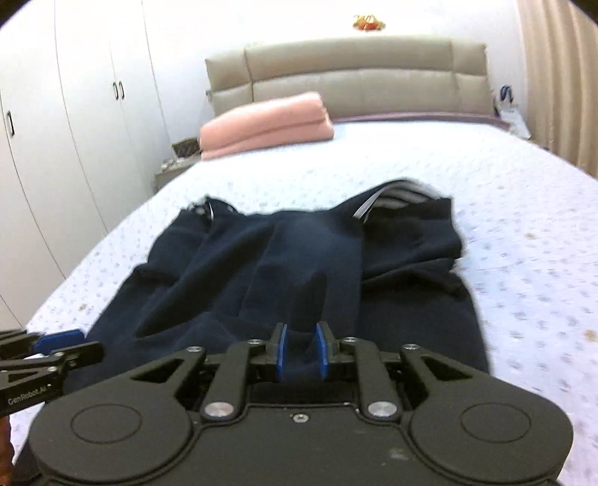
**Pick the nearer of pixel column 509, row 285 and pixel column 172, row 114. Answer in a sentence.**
Pixel column 509, row 285 is closer to the camera.

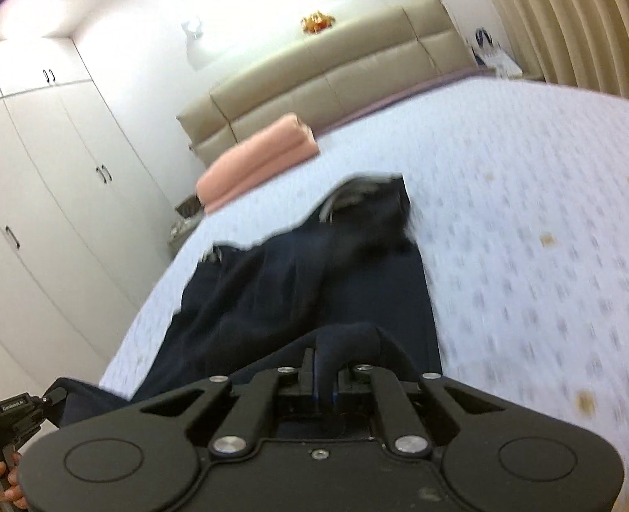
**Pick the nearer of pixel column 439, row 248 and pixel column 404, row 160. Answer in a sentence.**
Pixel column 439, row 248 is closer to the camera.

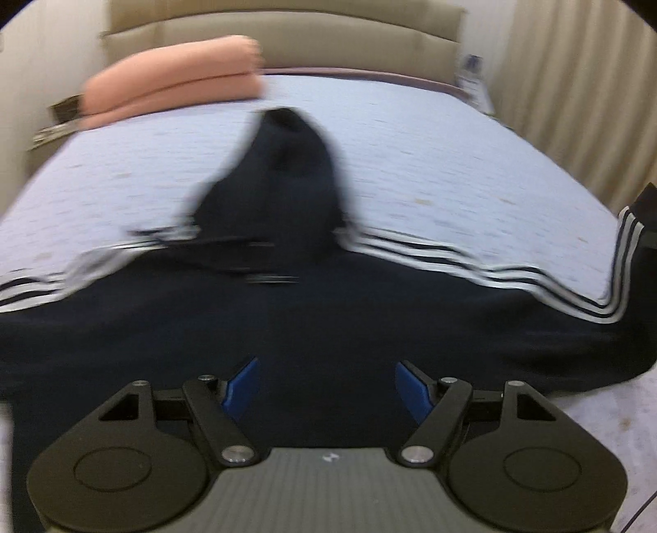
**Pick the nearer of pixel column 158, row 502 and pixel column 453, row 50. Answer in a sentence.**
Pixel column 158, row 502 is closer to the camera.

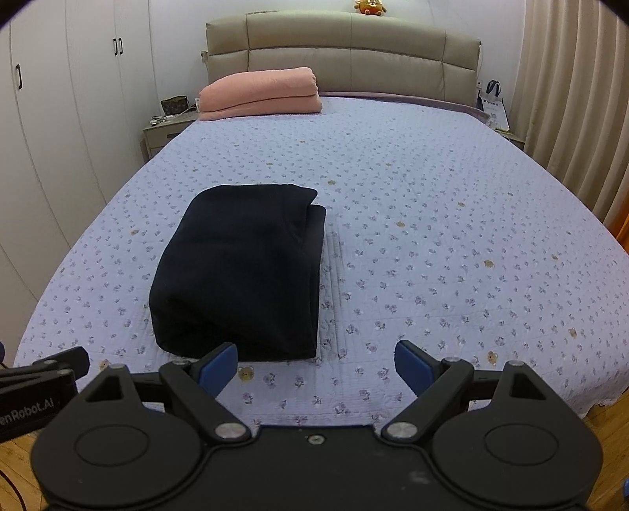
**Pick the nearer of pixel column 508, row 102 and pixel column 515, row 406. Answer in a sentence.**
Pixel column 515, row 406 is closer to the camera.

